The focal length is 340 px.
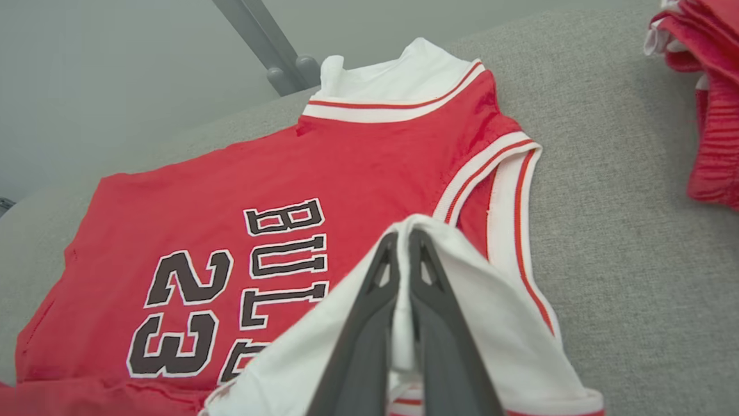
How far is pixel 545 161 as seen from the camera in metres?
0.200

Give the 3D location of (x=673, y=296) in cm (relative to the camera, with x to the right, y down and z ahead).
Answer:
(13.7, 4.0, 14.2)

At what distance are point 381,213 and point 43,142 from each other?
3.555 feet

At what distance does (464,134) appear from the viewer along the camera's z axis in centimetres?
22.1

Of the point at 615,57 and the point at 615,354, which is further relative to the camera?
the point at 615,57

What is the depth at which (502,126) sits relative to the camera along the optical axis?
0.217 metres

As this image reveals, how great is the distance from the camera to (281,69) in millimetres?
697

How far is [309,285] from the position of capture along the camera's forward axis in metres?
0.215

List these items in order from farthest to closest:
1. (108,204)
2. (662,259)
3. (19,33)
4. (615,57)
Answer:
(19,33) > (108,204) > (615,57) > (662,259)

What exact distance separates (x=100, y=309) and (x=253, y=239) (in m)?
0.144

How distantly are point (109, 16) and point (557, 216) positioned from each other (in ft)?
2.594

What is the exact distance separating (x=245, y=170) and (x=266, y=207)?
57mm

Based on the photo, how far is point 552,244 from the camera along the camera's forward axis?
0.568 ft

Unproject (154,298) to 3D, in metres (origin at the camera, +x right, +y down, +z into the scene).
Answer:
(-0.161, 0.068, 0.264)

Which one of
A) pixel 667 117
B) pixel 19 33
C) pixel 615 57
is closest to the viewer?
pixel 667 117

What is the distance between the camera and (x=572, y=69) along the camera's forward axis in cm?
23.3

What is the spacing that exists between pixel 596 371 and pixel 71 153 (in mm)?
1193

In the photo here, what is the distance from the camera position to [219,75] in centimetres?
71.5

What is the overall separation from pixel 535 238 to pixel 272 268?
0.546 feet

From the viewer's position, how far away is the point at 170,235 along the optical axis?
0.297 metres

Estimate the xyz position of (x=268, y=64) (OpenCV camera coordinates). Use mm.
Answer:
(-198, -281, 689)

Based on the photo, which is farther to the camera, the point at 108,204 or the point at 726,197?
the point at 108,204

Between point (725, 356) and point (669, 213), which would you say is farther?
point (669, 213)
